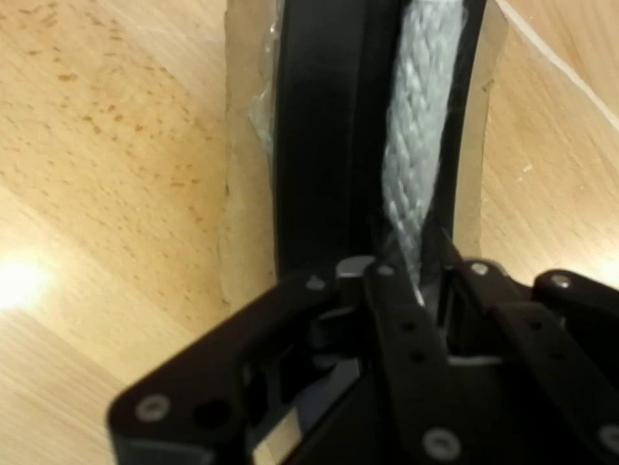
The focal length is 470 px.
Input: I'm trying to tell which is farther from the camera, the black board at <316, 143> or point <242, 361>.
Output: The black board at <316, 143>
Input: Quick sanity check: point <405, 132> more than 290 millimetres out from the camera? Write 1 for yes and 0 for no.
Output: 0
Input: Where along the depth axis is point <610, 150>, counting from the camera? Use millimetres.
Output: 240 millimetres
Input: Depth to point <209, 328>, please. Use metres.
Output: 0.240 metres
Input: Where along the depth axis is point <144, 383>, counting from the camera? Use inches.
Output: 3.5 inches
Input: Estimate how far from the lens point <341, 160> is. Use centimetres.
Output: 14.9 centimetres
